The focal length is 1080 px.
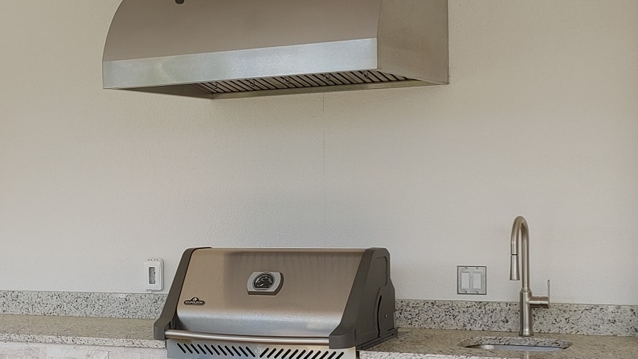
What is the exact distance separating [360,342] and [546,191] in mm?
877

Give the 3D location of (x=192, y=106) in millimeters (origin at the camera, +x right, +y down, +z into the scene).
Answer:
(-492, -286, 4173)

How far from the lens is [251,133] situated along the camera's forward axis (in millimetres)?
4090

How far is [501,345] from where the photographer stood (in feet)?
11.4

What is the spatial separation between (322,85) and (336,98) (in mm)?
153

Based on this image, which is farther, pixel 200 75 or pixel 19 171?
pixel 19 171

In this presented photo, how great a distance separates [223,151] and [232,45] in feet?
2.90

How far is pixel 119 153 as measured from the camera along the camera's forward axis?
4297mm

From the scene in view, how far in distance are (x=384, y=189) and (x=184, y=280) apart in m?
0.80

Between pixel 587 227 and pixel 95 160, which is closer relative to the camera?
pixel 587 227

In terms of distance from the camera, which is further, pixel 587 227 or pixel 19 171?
pixel 19 171

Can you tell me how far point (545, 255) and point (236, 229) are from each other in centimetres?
113

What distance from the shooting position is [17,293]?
4462 mm

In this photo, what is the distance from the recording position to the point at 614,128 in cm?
366

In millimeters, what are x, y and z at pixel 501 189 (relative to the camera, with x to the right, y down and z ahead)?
(612, 35, 3776)

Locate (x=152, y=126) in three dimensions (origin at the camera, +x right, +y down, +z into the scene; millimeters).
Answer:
(-663, -211, 4246)

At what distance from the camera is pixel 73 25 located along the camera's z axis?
4.37 meters

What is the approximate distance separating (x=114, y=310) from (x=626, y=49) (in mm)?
2129

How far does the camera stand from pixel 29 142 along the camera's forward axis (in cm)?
445

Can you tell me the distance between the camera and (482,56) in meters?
3.80

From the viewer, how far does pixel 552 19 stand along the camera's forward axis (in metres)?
3.73
